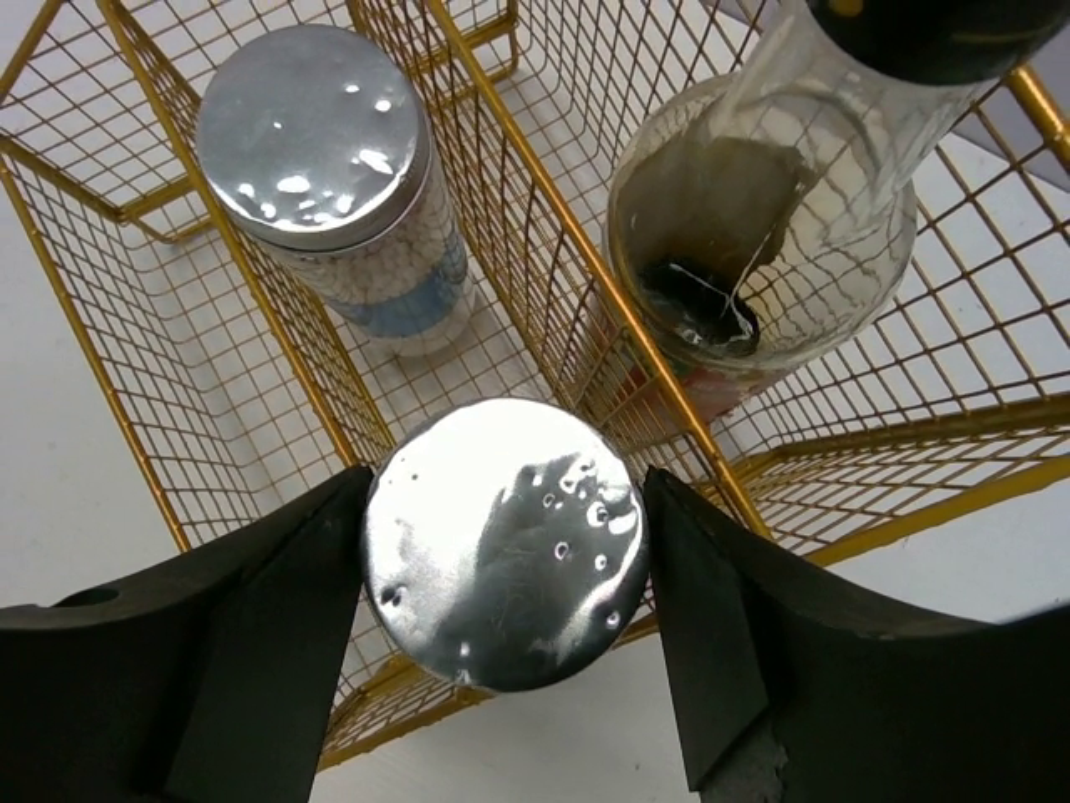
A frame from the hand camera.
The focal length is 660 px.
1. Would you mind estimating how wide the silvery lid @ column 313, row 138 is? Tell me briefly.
Best guess: 5.6 cm.
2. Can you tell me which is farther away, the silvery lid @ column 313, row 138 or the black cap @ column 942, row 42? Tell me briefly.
The silvery lid, I'd say.
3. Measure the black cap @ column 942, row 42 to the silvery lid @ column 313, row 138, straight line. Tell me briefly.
Just about 14.0 cm.
